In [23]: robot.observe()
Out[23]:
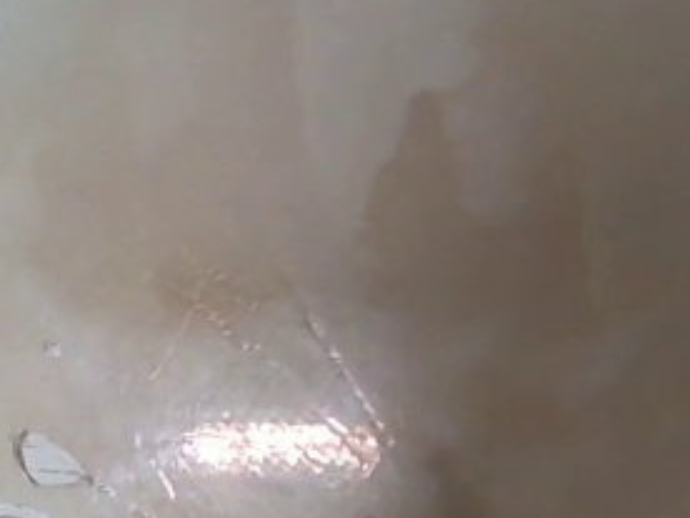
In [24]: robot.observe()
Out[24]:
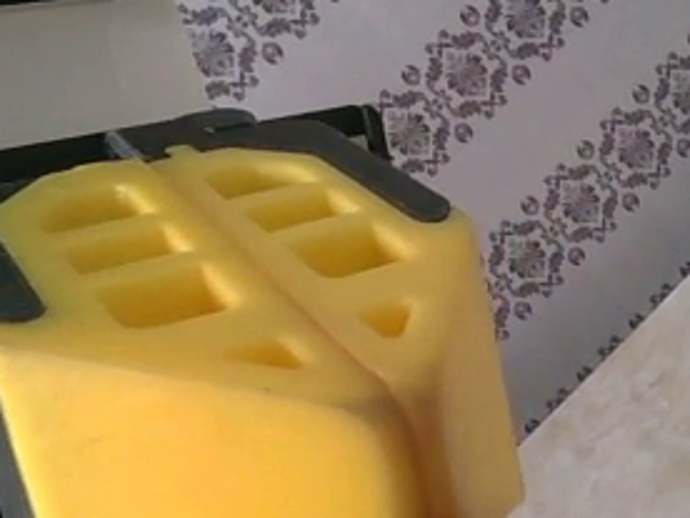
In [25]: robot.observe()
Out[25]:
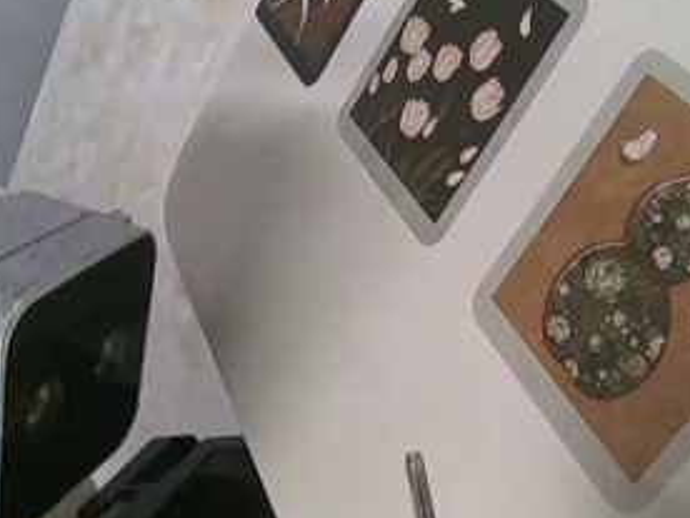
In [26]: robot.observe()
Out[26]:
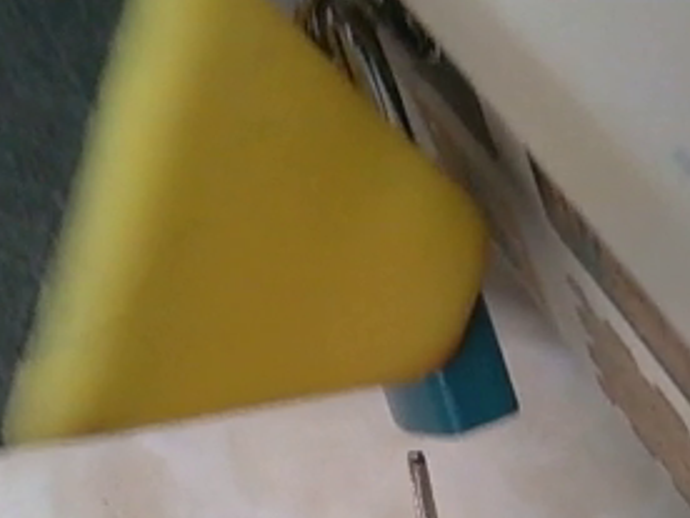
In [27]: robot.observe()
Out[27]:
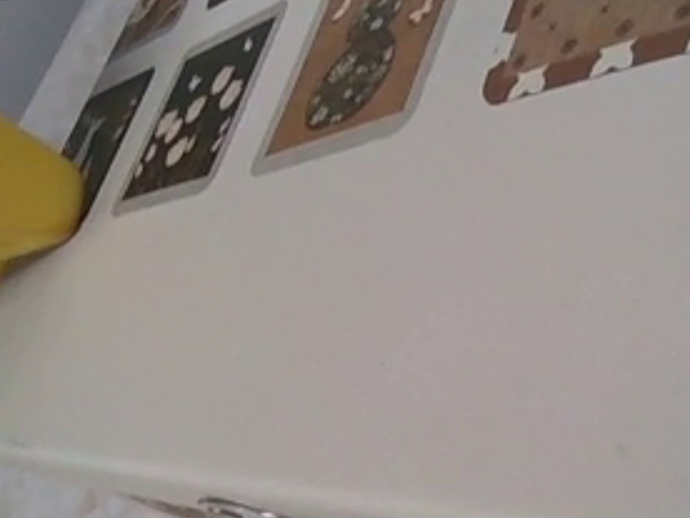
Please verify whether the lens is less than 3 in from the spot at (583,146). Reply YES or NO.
NO.
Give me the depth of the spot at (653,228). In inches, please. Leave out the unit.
3.4
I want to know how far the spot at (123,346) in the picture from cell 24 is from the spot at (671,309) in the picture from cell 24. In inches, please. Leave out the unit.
25.5
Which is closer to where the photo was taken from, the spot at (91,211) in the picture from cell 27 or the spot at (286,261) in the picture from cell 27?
spot at (286,261) in the picture from cell 27
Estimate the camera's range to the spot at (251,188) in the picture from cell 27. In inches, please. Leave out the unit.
5.9
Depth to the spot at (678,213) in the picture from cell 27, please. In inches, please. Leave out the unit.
3.3
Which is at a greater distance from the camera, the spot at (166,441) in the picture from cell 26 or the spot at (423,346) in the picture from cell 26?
spot at (166,441) in the picture from cell 26
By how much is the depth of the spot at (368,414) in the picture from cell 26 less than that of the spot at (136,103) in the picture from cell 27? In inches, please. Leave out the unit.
2.5
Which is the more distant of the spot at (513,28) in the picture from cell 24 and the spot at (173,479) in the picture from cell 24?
spot at (513,28) in the picture from cell 24
